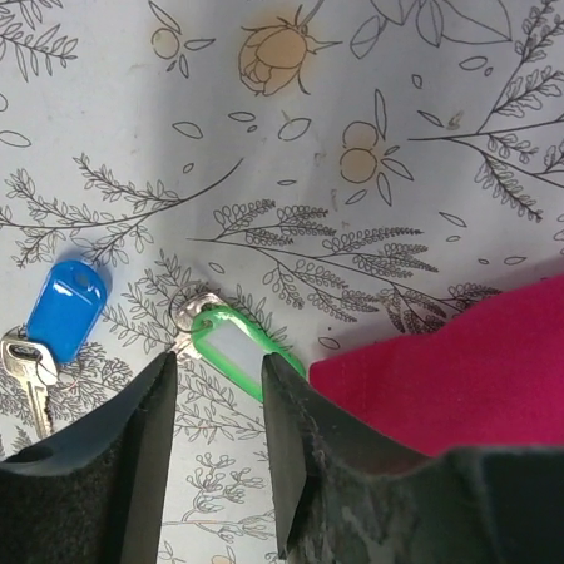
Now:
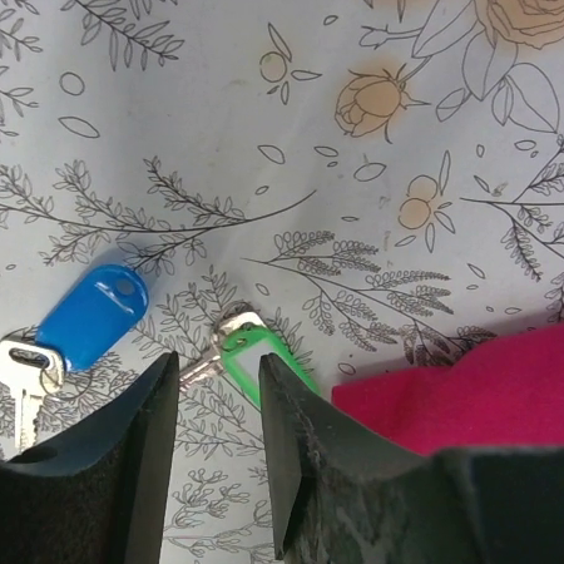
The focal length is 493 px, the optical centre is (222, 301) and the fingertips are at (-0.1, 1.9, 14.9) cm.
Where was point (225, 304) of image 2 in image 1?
[184, 286]
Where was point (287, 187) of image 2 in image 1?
[212, 160]
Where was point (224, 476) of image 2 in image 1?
[232, 461]
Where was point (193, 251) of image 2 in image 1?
[140, 238]
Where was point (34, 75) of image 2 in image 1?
out of view
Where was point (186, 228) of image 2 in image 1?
[127, 217]
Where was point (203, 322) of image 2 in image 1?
[168, 307]
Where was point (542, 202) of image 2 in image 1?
[516, 126]
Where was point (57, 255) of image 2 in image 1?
[25, 257]
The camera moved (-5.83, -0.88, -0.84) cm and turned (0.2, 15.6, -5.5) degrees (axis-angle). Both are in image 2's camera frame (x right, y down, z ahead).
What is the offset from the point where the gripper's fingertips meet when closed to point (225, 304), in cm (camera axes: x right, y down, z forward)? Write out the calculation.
Match in image 1: (184, 286)
Lens distortion: small
Corrected for the turn = (184, 286) rotated by (-0.2, -15.6, 5.5) degrees = (44, 276)
Shift in x = 44 - 225 = -181 px
Pixels from centre = 44 - 222 = -178 px
Depth = (focal length * move right - pixels from centre * move ahead) / shift = (493 * (-5.83) - (-178) * (-0.84)) / (-181) = (-2874.19 - 149.52) / (-181) = -3023.71 / (-181) = 16.7 cm
Right of the camera = (x - centre x) * depth / focal length = (225 - 222) * 16.7 / 493 = 0.1 cm
Down from the camera = (y - centre y) * depth / focal length = (304 - 301) * 16.7 / 493 = 0.1 cm
Offset = (right, down, depth) - fingertips = (0.1, 0.1, 16.7) - (-0.1, 1.9, 14.9) = (0.2, -1.8, 1.8) cm
Between the fingers? no
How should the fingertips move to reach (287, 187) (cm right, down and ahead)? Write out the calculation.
Match in image 1: (212, 160)
Lens distortion: small
Corrected for the turn = (212, 160) rotated by (-0.2, -15.6, 5.5) degrees = (88, 149)
Shift in x = 88 - 287 = -199 px
Pixels from centre = 88 - 222 = -134 px
Depth = (focal length * move right - pixels from centre * move ahead) / shift = (493 * (-5.83) - (-134) * (-0.84)) / (-199) = (-2874.19 - 112.56) / (-199) = -2986.75 / (-199) = 15.0 cm
Right of the camera = (x - centre x) * depth / focal length = (287 - 222) * 15.0 / 493 = 2.0 cm
Down from the camera = (y - centre y) * depth / focal length = (187 - 301) * 15.0 / 493 = -3.5 cm
Offset = (right, down, depth) - fingertips = (2.0, -3.5, 15.0) - (-0.1, 1.9, 14.9) = (2.1, -5.4, 0.1) cm
Between the fingers? no
